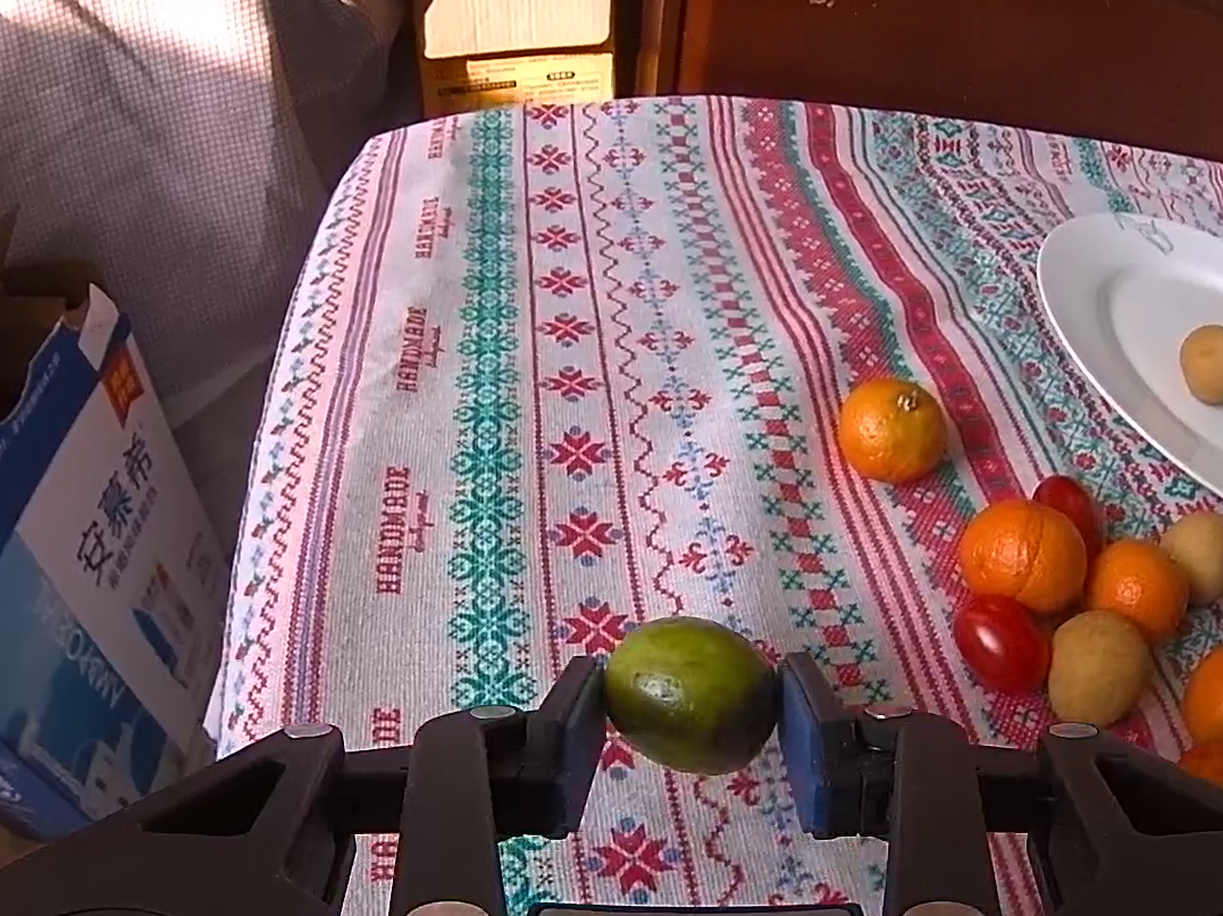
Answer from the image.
- Pulling the orange fruit @ (x=1021, y=551) toward the side edge of the photo it's farthest from: left or right?
[a] right [b] left
- [b] left
- In a mirrored, selfie-style preview of this shot, which way from the green fruit @ (x=693, y=694) is the red fruit @ (x=1002, y=638): left or right?
[a] left [b] right
- [a] left
- Which edge should a side-to-side scan start from, right or left, if the red fruit @ (x=1002, y=638) is meant to come after the green fruit @ (x=693, y=694)?
[a] left [b] right
- [a] left
